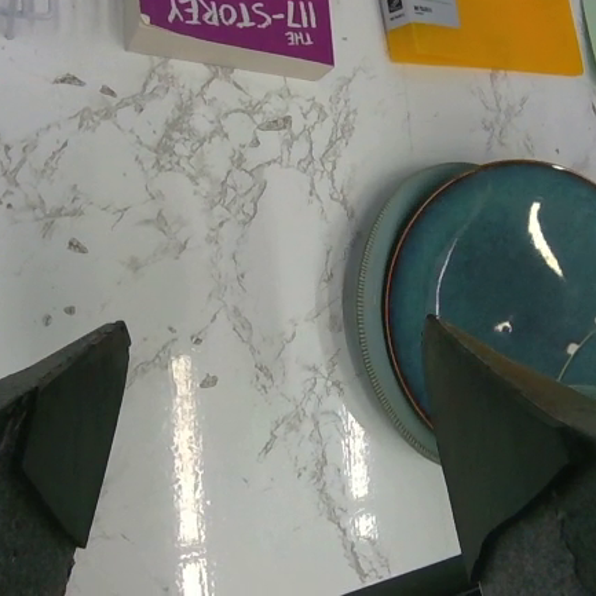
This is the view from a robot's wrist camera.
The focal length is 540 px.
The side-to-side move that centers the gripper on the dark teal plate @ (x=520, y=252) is 17.6 cm to the right.
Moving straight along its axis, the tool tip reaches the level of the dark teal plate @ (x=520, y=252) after 17.4 cm.
